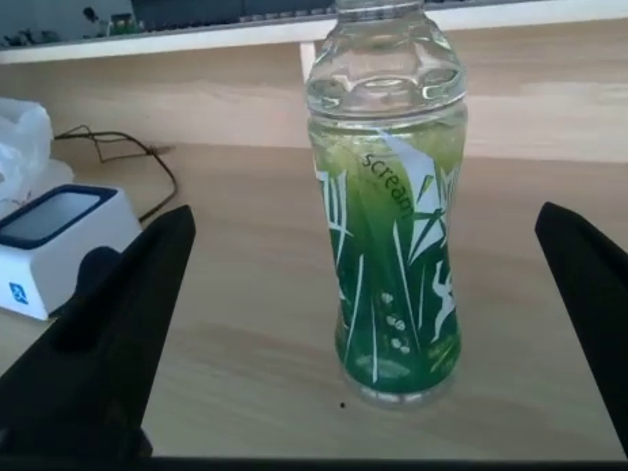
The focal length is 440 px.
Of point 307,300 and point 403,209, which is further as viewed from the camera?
point 307,300

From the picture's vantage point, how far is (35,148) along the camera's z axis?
55.4 centimetres

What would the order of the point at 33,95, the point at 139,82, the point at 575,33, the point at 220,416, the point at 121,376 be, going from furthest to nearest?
the point at 33,95
the point at 139,82
the point at 575,33
the point at 220,416
the point at 121,376

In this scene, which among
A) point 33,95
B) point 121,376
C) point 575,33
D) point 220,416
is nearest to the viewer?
point 121,376

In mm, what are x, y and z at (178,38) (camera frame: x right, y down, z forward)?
(-158, -231, 526)

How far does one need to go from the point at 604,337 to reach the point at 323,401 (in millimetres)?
189

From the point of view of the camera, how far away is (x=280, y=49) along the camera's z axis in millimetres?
571

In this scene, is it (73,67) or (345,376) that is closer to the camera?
(345,376)

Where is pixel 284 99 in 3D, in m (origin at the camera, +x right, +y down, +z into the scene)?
(-0.040, -0.186, 0.613)

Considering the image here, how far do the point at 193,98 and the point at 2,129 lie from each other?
0.253 meters

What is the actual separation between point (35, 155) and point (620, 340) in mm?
617

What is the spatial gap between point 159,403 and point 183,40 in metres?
0.420

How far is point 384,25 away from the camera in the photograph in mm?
152

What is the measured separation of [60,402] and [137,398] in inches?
0.85

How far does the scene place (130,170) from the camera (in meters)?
0.667

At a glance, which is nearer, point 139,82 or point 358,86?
point 358,86

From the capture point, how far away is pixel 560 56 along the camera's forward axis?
0.428 metres

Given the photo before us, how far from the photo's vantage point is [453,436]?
223 millimetres

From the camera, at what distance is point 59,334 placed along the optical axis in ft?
0.262

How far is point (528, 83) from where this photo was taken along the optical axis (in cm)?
45.6

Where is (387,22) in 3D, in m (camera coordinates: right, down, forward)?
(0.025, -0.074, 0.152)

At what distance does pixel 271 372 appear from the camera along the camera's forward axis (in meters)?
0.278

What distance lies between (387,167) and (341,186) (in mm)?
20
